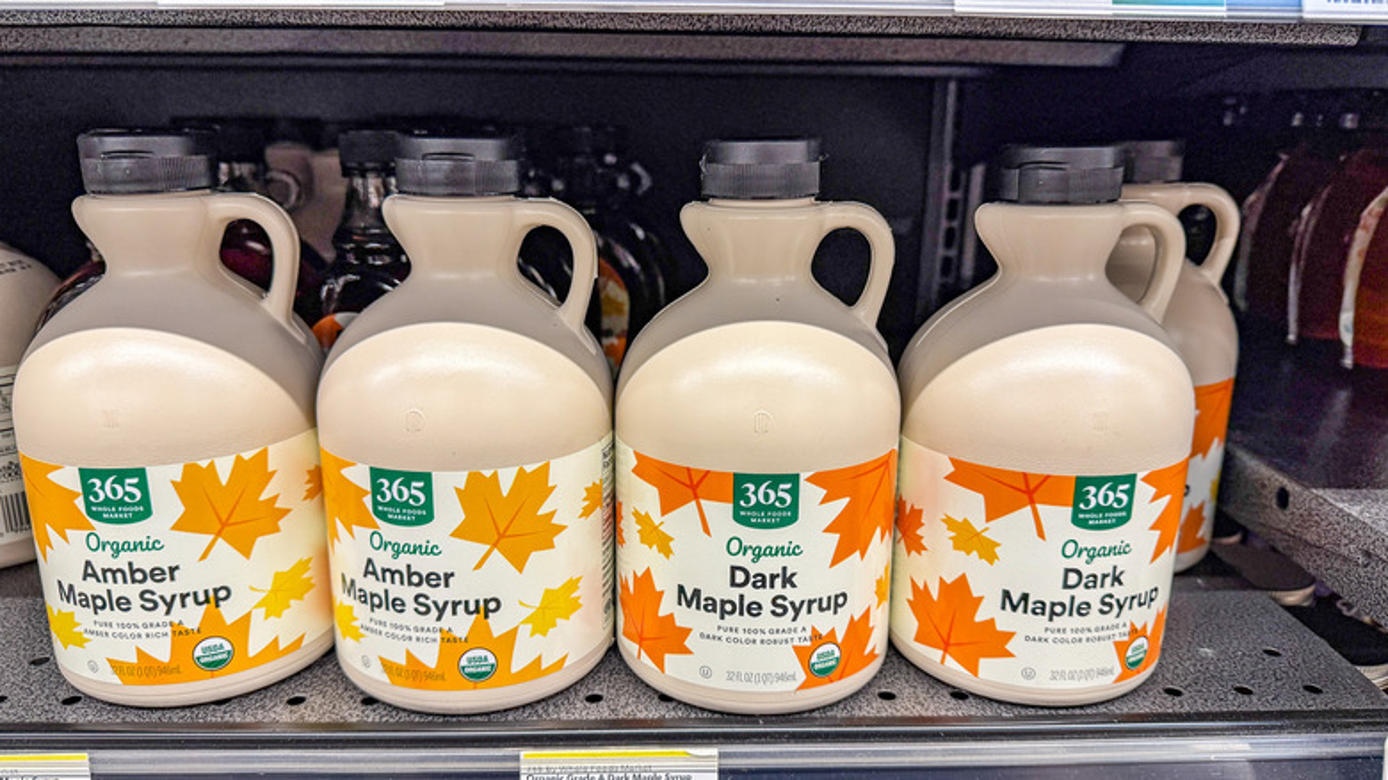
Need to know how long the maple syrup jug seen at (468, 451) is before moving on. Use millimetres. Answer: 224 mm.
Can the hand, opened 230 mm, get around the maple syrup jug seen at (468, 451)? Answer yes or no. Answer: Yes.
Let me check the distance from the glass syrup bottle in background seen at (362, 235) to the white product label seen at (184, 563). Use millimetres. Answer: 178 mm.
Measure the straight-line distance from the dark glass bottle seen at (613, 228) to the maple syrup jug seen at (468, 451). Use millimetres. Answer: 235 mm.
